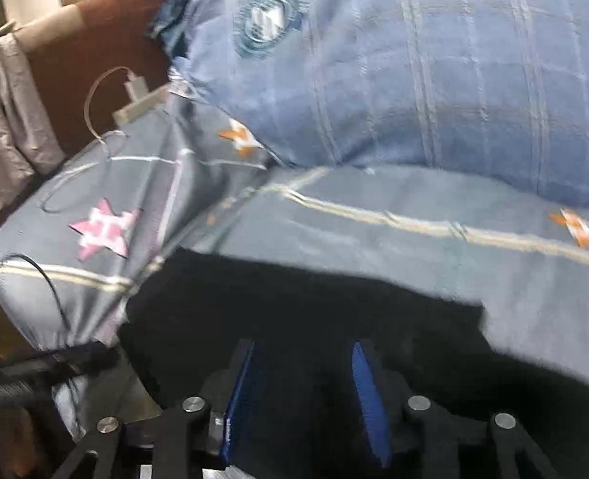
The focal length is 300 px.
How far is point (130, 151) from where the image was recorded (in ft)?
1.352

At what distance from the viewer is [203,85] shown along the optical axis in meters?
0.501

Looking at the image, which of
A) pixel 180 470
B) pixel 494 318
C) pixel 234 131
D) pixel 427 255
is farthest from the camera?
pixel 234 131

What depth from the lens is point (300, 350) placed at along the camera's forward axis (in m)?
0.172

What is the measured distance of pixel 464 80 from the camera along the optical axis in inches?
11.46

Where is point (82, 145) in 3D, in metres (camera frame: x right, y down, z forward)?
(-0.409, -0.194, 0.446)

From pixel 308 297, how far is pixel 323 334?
0.032 m

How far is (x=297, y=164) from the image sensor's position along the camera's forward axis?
1.612 feet

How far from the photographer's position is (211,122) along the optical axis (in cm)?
47.4

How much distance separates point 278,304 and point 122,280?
0.218 metres

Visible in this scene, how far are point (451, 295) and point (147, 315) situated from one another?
0.258 m

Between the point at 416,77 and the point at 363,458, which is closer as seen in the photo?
the point at 363,458

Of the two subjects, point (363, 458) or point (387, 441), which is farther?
point (363, 458)

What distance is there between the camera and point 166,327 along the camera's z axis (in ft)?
0.727

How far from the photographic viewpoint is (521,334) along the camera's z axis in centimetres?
15.2

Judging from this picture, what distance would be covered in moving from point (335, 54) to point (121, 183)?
1.171 feet

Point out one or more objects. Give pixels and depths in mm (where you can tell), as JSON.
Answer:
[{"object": "pants", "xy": [345, 315], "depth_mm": 180}, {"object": "brown headboard", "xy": [72, 75]}]

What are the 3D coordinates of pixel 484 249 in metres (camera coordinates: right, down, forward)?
(0.169, 0.005, 0.224)
